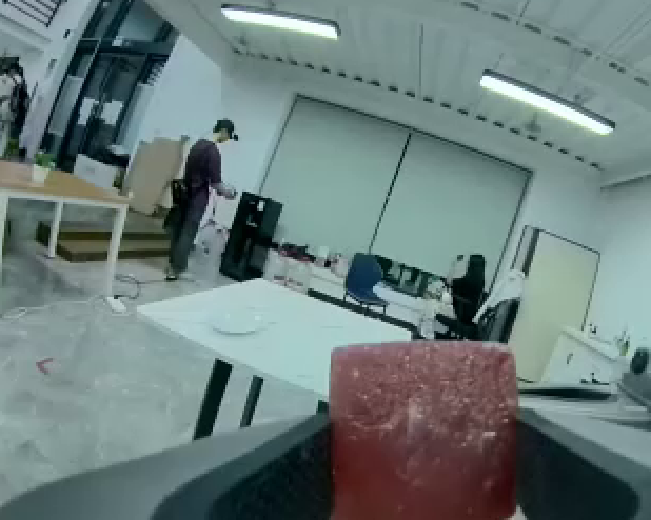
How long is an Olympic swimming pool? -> 50 metres
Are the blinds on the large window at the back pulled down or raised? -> The blinds are pulled down.
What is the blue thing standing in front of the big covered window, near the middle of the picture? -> A chair
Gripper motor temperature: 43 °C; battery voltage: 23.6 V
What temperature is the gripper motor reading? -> 43 °C
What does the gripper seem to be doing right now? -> It seems to be holding a reddish block-like object between its jaws.
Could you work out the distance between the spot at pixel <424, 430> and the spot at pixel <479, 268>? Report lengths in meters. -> 3.49
